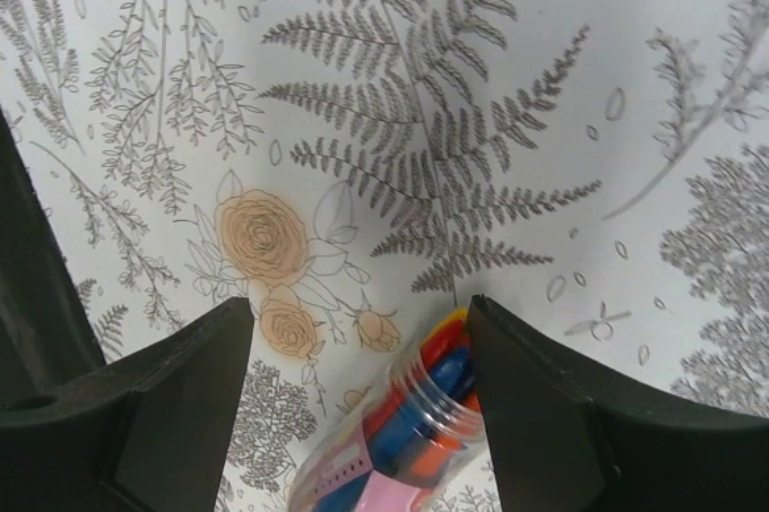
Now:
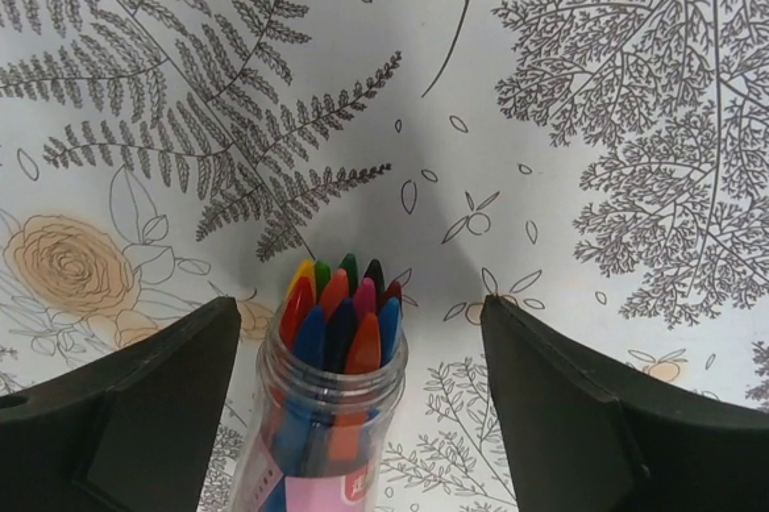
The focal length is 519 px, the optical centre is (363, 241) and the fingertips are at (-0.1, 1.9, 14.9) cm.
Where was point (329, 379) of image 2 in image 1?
[447, 402]
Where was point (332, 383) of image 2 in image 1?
[447, 406]
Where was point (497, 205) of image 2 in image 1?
[623, 323]
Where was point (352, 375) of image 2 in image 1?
[464, 407]
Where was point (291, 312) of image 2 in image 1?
[437, 340]
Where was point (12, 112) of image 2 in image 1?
[287, 114]
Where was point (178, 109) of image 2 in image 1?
[410, 158]
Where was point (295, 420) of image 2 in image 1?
[402, 424]
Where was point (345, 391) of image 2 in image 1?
[453, 417]
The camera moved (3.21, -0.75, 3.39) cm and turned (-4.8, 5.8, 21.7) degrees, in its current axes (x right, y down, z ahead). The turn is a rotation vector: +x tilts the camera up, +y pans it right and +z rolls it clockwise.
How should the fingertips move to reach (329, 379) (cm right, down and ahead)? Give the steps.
In image 1: (447, 402)
Lens distortion: small
Without the rotation = (447, 402) rotated by (4.8, -5.8, -21.7) degrees = (437, 323)
Shift in x = 437 − 329 = 108 px
Pixels from centre = 437 − 363 = 74 px
Depth = (focal length × move right − pixels from centre × move ahead) / shift = (519 × 3.21 − 74 × 3.39) / 108 = (1665.99 − 250.86) / 108 = 1415.13 / 108 = 13.1 cm
Right of the camera = (x − centre x) × depth / focal length = (329 − 363) × 13.1 / 519 = -0.9 cm
Down from the camera = (y − centre y) × depth / focal length = (379 − 241) × 13.1 / 519 = 3.5 cm
Offset = (right, down, depth) − fingertips = (-0.9, 3.5, 13.1) − (-0.1, 1.9, 14.9) = (-0.8, 1.6, -1.8) cm
Between the fingers? yes
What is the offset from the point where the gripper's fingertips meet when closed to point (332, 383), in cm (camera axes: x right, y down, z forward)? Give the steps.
In image 1: (447, 406)
Lens distortion: small
Without the rotation = (447, 406) rotated by (4.8, -5.8, -21.7) degrees = (439, 327)
Shift in x = 439 − 332 = 107 px
Pixels from centre = 439 − 363 = 76 px
Depth = (focal length × move right − pixels from centre × move ahead) / shift = (519 × 3.21 − 76 × 3.39) / 107 = (1665.99 − 257.64) / 107 = 1408.35 / 107 = 13.2 cm
Right of the camera = (x − centre x) × depth / focal length = (332 − 363) × 13.2 / 519 = -0.8 cm
Down from the camera = (y − centre y) × depth / focal length = (383 − 241) × 13.2 / 519 = 3.6 cm
Offset = (right, down, depth) − fingertips = (-0.8, 3.6, 13.2) − (-0.1, 1.9, 14.9) = (-0.7, 1.7, -1.7) cm
Between the fingers? yes
